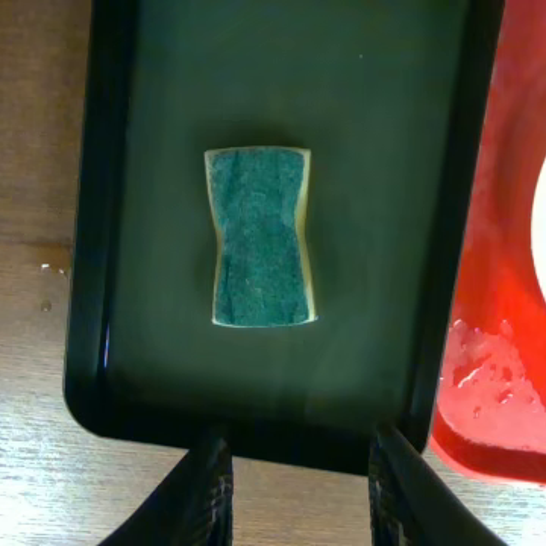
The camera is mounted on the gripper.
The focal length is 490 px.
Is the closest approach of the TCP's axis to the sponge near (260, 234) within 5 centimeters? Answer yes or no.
yes

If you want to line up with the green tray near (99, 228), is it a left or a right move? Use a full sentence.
The lateral correction needed for the green tray near (99, 228) is to the left.

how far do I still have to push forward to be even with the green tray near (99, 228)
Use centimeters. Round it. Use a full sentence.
Depth-wise, along the approach, the green tray near (99, 228) lies in front of the fingers by 17 centimeters.

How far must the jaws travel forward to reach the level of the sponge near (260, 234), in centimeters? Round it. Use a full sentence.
Along the gripper's pointing direction, the sponge near (260, 234) lies ahead of the fingertips by 16 centimeters.

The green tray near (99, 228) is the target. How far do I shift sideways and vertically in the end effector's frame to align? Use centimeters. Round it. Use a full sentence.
To line the gripper up with the green tray near (99, 228) in its own frame, it should move 11 centimeters to the left and 2 centimeters down.

